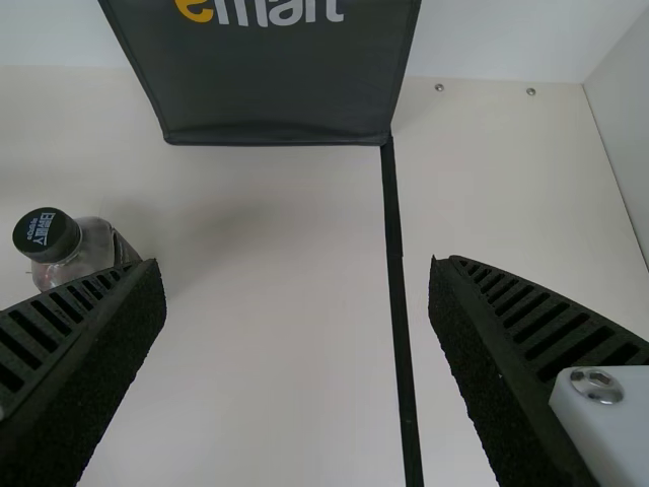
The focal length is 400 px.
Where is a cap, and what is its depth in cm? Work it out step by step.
Location: (46, 233)
Edges: (26, 215), (67, 256)
Apparent size = sqrt((67 - 26)^2 + (256 - 215)^2) = 58 px
Physical size ≈ 4.2 cm
Depth = focal length * physical size / apparent size = 400 * 4.2 / 58 = 29.0 cm
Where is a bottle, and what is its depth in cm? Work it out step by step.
Location: (68, 249)
Edges: (25, 255), (112, 226)
Apparent size = sqrt((112 - 25)^2 + (255 - 226)^2) = 92 px
Physical size ≈ 7.3 cm
Depth = focal length * physical size / apparent size = 400 * 7.3 / 92 = 31.7 cm
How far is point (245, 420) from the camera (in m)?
0.389
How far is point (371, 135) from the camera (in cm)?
52.6
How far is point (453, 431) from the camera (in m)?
0.394
